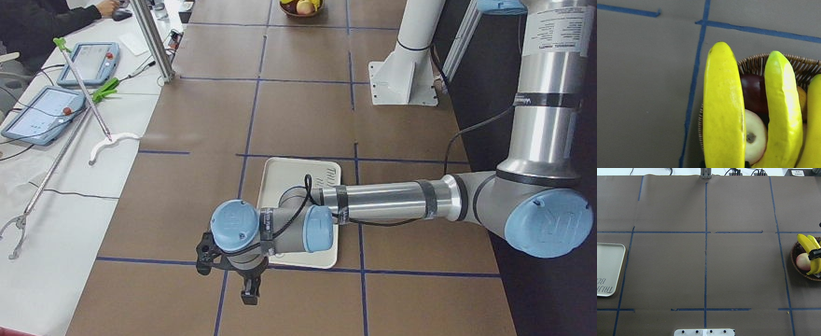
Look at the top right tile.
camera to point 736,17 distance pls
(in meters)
0.300m
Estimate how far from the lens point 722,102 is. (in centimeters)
13.1cm
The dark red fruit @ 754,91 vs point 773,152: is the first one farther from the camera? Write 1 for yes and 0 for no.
1
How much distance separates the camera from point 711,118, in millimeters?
134mm
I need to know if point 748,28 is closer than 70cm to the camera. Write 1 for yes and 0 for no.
1
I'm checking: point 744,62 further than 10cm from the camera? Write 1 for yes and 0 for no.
1
